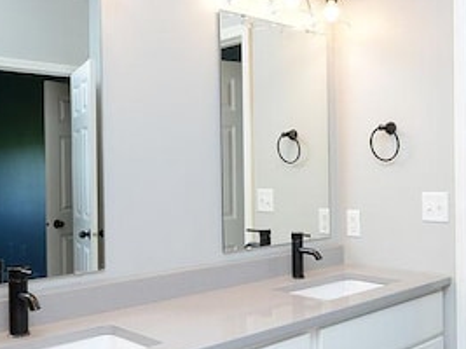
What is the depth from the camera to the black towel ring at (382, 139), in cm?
255.5
